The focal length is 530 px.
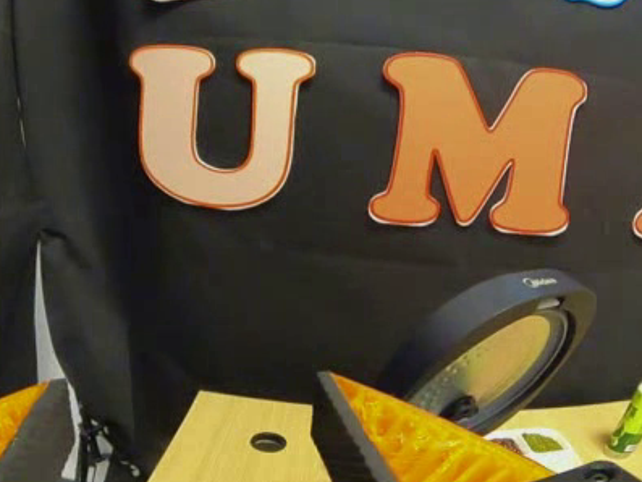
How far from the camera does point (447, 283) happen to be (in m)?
0.890

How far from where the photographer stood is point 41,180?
883 mm

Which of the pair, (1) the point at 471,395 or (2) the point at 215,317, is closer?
(1) the point at 471,395

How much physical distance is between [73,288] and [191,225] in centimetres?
31.5

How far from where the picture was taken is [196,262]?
0.938 m

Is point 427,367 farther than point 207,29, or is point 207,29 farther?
point 207,29

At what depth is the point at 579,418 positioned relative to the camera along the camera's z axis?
2.711ft

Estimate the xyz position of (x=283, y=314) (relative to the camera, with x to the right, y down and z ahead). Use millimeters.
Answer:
(-64, 154, 943)

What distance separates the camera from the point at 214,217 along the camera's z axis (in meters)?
0.906

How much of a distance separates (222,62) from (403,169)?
1.212ft

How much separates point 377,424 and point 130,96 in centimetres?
89.9

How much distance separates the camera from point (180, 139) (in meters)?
0.872

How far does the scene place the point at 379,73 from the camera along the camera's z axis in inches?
31.52

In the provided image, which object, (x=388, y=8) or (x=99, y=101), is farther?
(x=99, y=101)

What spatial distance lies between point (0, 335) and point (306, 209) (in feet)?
2.001

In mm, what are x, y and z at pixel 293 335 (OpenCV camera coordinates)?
(-45, 201, 953)

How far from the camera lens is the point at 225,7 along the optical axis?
0.789 meters
